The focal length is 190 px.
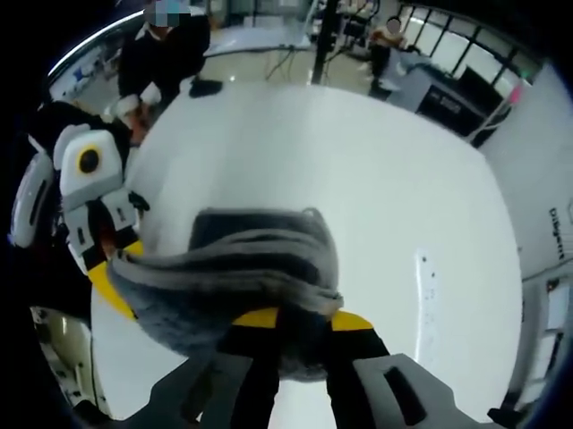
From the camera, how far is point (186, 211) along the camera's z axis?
24.9 centimetres

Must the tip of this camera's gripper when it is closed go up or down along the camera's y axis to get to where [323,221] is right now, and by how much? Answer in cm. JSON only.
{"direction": "up", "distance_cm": 5.7}

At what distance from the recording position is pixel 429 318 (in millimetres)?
228

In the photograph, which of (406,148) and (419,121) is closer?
(406,148)

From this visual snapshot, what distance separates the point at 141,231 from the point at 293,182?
261 millimetres

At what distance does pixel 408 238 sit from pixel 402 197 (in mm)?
80

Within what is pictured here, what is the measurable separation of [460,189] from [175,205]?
2.072 ft

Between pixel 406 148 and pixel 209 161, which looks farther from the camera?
pixel 406 148

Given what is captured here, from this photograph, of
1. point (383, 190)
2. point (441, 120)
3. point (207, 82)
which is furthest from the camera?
point (441, 120)

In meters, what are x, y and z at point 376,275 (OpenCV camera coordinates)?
(0.111, 0.077, 0.249)

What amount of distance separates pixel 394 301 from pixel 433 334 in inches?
4.58

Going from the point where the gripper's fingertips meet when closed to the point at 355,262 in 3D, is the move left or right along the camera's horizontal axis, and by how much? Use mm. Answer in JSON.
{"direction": "right", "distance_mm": 69}

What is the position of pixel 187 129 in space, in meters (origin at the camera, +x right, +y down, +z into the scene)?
(-0.236, -0.199, 0.317)

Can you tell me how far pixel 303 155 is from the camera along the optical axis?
31.6cm

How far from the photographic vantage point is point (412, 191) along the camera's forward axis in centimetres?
32.1

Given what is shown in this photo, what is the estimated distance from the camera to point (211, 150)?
29.8cm

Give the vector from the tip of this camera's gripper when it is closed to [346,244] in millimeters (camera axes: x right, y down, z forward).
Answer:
(56, -24, 134)

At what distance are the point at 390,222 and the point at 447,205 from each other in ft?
0.618

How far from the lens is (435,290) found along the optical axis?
0.814 ft

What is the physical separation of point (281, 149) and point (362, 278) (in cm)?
24.7

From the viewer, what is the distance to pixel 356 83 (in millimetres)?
1911

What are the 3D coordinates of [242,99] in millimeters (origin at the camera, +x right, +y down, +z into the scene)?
(-135, -294, 370)

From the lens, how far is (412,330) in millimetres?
219

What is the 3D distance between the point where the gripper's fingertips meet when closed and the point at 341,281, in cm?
12.3

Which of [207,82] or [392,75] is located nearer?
[207,82]

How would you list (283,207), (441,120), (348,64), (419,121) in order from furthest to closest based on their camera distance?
(348,64) → (441,120) → (419,121) → (283,207)

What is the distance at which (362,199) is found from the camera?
0.295 meters
